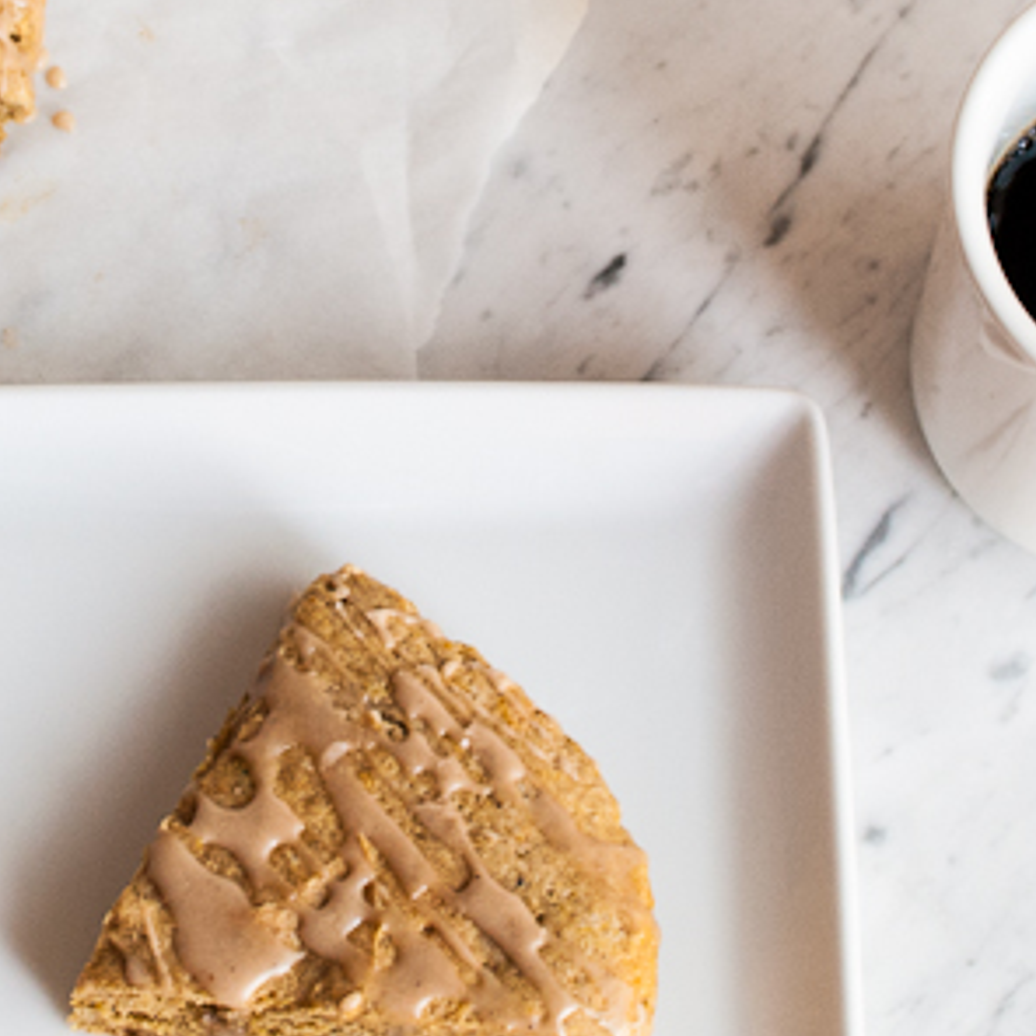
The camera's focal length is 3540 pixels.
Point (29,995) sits 63.7 centimeters from the camera.
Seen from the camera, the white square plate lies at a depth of 65.4 centimeters.
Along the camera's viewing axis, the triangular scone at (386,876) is 62.4 centimeters out.
